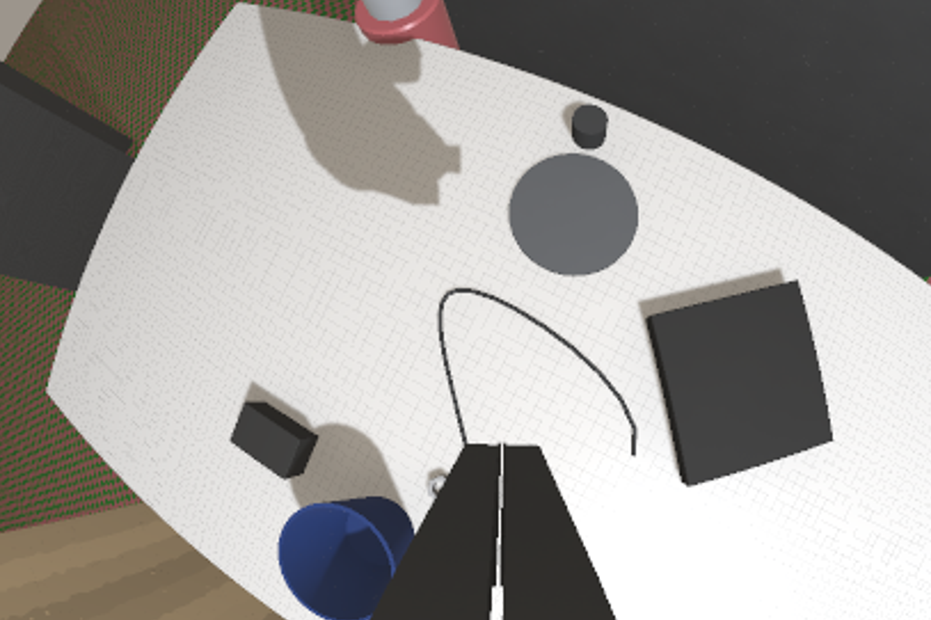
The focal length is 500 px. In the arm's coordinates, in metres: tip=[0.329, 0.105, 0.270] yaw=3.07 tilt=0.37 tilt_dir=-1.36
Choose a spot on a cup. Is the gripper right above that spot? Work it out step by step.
Cup: at (344, 554)
Spot straight below the gripper: (543, 410)
Gap right in the image: about -0.155 m
Gap up in the image: about -0.124 m
Image right, in the arm's axes = (cos(yaw), sin(yaw)) = (cos(3.07), sin(3.07)) = (-0.997, 0.072)
Image up, in the arm's axes = (-sin(yaw), cos(yaw)) = (-0.072, -0.997)
Move = gap right * image right + gap up * image up = -0.155 * (-0.997, 0.072) + (-0.124) * (-0.072, -0.997) = (0.163, 0.112) m
Target = tip + move = (0.329, 0.105) + (0.163, 0.112) = (0.492, 0.217) m
Length of the move = sqrt(0.163^2 + 0.112^2) = 0.198 m
Lined up (within 0.02 m)? 0.198 >= 0.02, so no
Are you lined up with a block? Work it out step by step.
Block: at (273, 440)
Spot straight below the gripper: (543, 410)
Gap right in the image: about -0.211 m
Gap up in the image: about -0.032 m
Image right, in the arm's axes = (cos(yaw), sin(yaw)) = (cos(3.07), sin(3.07)) = (-0.997, 0.072)
Image up, in the arm's axes = (-sin(yaw), cos(yaw)) = (-0.072, -0.997)
Move = gap right * image right + gap up * image up = -0.211 * (-0.997, 0.072) + (-0.032) * (-0.072, -0.997) = (0.213, 0.017) m
Target = tip + move = (0.329, 0.105) + (0.213, 0.017) = (0.542, 0.122) m
Length of the move = sqrt(0.213^2 + 0.017^2) = 0.214 m
Lined up (within 0.02 m)? 0.214 >= 0.02, so no
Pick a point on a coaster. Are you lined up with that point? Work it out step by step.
Coaster: at (573, 213)
Spot straight below the gripper: (543, 410)
Gap right in the image: about 0.021 m
Gap up in the image: about 0.154 m
Image right, in the arm's axes = (cos(yaw), sin(yaw)) = (cos(3.07), sin(3.07)) = (-0.997, 0.072)
Image up, in the arm's axes = (-sin(yaw), cos(yaw)) = (-0.072, -0.997)
Move = gap right * image right + gap up * image up = 0.021 * (-0.997, 0.072) + 0.154 * (-0.072, -0.997) = (-0.032, -0.152) m
Target = tip + move = (0.329, 0.105) + (-0.032, -0.152) = (0.297, -0.047) m
Length of the move = sqrt((-0.032)^2 + (-0.152)^2) = 0.155 m
Lined up (within 0.02 m)? 0.155 >= 0.02, so no
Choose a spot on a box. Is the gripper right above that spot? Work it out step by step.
Box: at (739, 380)
Spot straight below the gripper: (543, 410)
Gap right in the image: about 0.146 m
Gap up in the image: about 0.023 m
Image right, in the arm's axes = (cos(yaw), sin(yaw)) = (cos(3.07), sin(3.07)) = (-0.997, 0.072)
Image up, in the arm's axes = (-sin(yaw), cos(yaw)) = (-0.072, -0.997)
Move = gap right * image right + gap up * image up = 0.146 * (-0.997, 0.072) + 0.023 * (-0.072, -0.997) = (-0.147, -0.012) m
Target = tip + move = (0.329, 0.105) + (-0.147, -0.012) = (0.182, 0.093) m
Length of the move = sqrt((-0.147)^2 + (-0.012)^2) = 0.147 m
Lined up (within 0.02 m)? 0.147 >= 0.02, so no
